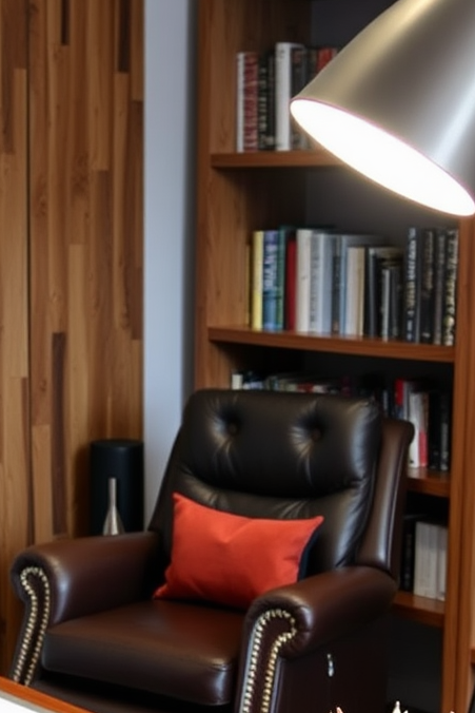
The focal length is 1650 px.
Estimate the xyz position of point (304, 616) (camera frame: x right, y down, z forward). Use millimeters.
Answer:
(141, 540, 3423)

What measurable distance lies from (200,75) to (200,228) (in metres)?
0.43

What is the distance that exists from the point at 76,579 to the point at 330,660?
0.63m

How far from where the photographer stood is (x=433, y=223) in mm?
4645

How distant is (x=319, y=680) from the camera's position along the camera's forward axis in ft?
11.9

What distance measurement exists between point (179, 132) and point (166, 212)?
240 mm

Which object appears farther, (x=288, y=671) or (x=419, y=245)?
(x=419, y=245)

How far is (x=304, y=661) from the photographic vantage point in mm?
3551

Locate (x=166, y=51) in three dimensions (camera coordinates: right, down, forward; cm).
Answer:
(-21, -89, 492)

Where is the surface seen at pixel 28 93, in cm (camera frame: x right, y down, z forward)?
(-57, -72, 458)

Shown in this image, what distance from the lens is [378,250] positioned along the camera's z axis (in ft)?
14.7

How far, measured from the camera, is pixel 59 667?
3696 mm

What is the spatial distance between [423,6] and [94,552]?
2857 mm

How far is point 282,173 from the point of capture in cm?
504

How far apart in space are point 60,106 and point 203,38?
0.47 metres

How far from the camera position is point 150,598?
4073mm

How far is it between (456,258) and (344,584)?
0.98m

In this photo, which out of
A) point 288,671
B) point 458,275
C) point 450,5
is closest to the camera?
point 450,5

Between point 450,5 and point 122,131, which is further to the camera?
point 122,131

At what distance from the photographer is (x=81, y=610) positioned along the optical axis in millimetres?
3865

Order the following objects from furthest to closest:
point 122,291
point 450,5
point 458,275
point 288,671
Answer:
point 122,291 > point 458,275 > point 288,671 > point 450,5

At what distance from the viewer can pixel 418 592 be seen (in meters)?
4.37

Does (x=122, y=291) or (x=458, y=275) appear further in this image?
(x=122, y=291)
